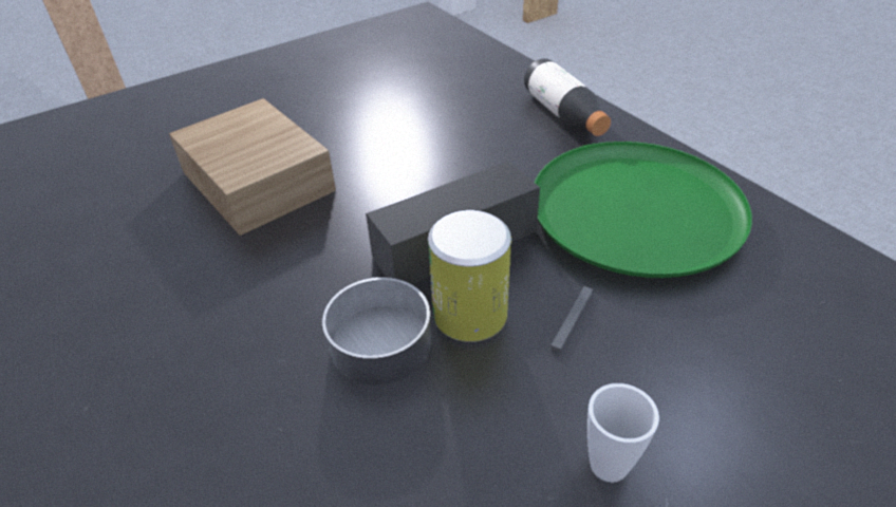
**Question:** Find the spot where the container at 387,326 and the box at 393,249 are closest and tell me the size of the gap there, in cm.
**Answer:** approx. 2.2 cm

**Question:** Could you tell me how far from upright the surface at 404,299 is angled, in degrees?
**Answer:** approx. 1°

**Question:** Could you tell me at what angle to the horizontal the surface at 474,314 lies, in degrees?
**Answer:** approx. 90°

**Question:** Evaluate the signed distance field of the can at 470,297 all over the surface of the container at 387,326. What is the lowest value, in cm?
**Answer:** approx. 0.8 cm

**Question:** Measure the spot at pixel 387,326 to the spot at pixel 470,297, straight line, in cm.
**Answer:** approx. 10.6 cm

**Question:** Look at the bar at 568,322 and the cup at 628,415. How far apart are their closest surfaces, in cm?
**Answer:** approx. 10.1 cm

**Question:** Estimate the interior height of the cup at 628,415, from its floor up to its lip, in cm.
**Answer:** approx. 7.2 cm

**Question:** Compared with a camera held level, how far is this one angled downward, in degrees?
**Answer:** approx. 43°

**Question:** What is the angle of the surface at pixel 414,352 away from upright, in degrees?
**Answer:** approx. 1°

